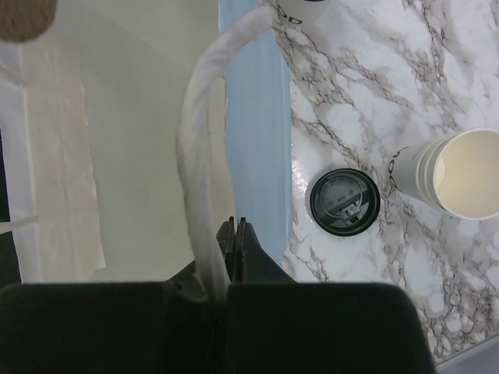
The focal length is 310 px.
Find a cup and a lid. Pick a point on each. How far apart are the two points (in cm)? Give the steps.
Cup: pixel (449, 171), depth ≈ 34.0 cm
Lid: pixel (345, 200), depth ≈ 42.5 cm
Offset across the image ≈ 9.7 cm
Depth offset = 42.5 − 34.0 = 8.5 cm
Total distance = √(offset across the image² + depth offset²) = √(9.7² + 8.5²) = 12.9 cm
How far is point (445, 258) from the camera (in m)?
0.444
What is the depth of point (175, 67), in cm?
26.3
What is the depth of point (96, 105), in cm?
24.1
